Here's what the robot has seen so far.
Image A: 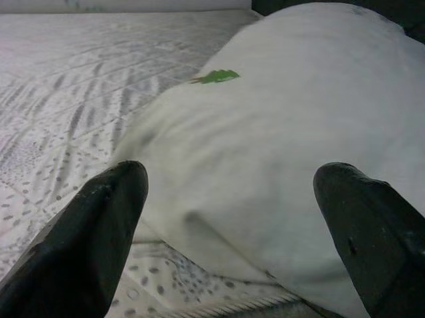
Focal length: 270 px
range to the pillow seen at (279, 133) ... 21.8cm.
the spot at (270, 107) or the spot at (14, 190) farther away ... The spot at (14, 190).
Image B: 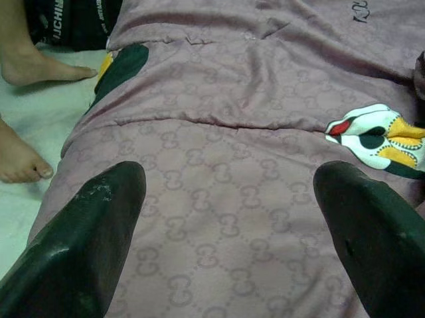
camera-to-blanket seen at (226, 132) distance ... 21.7cm.
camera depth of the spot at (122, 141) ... 20.8cm.
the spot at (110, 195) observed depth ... 7.1cm.
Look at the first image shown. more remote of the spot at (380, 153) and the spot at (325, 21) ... The spot at (325, 21).
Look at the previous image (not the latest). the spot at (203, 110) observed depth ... 25.0cm.
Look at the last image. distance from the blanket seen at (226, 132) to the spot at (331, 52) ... 18.6cm.
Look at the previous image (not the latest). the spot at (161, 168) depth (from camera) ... 25.5cm.
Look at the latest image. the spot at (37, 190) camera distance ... 65.6cm.
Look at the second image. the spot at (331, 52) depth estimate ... 30.9cm.
